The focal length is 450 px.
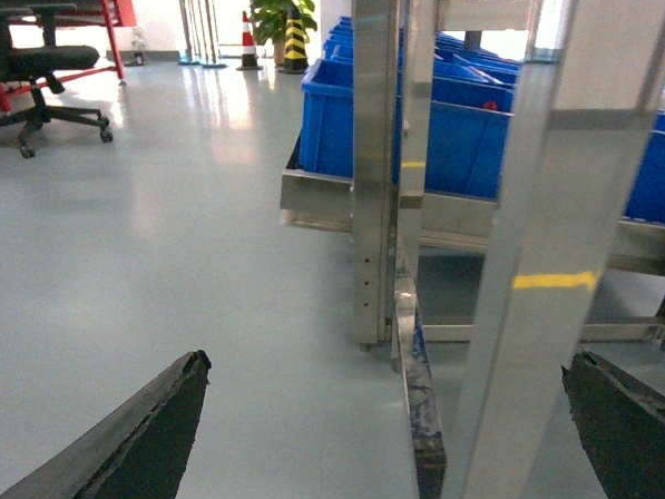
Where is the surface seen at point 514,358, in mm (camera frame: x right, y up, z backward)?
(85, -51, -204)

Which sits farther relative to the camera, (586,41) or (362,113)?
(362,113)

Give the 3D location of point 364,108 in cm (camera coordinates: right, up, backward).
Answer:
(4.9, 21.3, -68.0)

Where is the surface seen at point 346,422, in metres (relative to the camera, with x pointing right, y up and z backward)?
(0.025, -0.304, -0.772)

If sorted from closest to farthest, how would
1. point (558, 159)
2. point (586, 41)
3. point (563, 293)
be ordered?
point (586, 41) → point (558, 159) → point (563, 293)

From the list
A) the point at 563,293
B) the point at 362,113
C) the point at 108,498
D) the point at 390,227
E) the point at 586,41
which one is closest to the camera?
the point at 108,498

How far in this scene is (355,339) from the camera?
899 millimetres

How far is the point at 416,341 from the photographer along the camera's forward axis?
65.7cm

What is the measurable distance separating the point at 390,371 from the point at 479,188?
1.295ft

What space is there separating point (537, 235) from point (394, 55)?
1.809 feet

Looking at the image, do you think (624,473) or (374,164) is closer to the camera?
(624,473)

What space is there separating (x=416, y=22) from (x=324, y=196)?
1.089 feet

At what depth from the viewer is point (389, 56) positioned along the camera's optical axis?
646mm

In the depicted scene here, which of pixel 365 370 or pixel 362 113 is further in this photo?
pixel 365 370

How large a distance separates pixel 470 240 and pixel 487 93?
0.417m

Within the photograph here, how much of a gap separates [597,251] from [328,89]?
0.652 meters

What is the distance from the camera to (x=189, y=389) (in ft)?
0.307

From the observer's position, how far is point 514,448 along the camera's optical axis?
23.6 centimetres

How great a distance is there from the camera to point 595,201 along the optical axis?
0.168 m

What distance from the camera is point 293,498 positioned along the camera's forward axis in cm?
65.4

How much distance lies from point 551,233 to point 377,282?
65.0 cm

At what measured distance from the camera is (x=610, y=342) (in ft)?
3.102

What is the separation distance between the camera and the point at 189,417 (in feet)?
0.306
